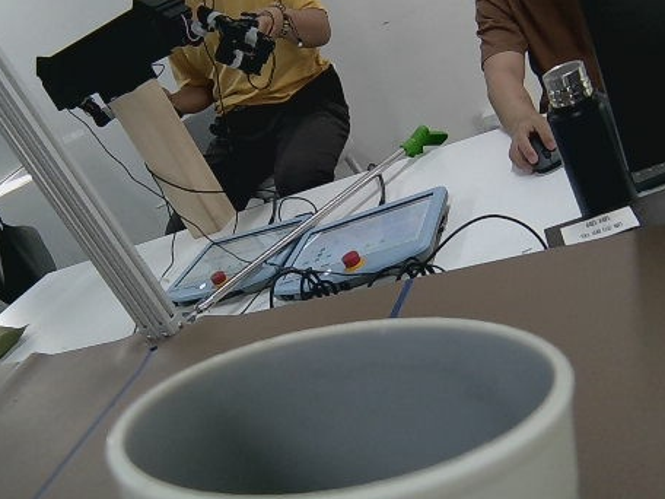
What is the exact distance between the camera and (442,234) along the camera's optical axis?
1102 mm

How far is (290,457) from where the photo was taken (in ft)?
0.537

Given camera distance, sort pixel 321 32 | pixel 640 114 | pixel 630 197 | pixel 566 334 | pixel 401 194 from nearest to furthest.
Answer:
pixel 566 334, pixel 640 114, pixel 630 197, pixel 401 194, pixel 321 32

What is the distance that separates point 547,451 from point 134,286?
897 mm

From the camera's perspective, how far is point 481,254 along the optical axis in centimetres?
99.0

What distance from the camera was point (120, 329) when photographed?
56.22 inches

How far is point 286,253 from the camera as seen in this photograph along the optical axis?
1270mm

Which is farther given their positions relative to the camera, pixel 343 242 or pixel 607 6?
pixel 343 242

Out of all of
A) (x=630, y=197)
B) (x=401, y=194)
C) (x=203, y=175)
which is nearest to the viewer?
(x=630, y=197)

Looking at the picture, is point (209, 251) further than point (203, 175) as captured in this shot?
No

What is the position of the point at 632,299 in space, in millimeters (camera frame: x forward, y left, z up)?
(590, -260, -44)

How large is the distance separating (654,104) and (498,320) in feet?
0.860

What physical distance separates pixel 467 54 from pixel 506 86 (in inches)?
50.56

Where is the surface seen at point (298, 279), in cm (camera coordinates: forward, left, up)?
(113.0, 5.8, -5.0)

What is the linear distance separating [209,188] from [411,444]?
5.187 feet

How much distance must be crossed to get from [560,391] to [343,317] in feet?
2.259

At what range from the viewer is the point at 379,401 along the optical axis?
16.2 centimetres

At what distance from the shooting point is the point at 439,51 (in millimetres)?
2600

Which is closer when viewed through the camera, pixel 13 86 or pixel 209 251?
pixel 13 86

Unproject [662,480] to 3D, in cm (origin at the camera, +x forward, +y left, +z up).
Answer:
(42.9, -20.9, -14.7)

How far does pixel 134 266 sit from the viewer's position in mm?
935

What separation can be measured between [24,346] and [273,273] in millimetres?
795

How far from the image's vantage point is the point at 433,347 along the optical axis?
0.511ft
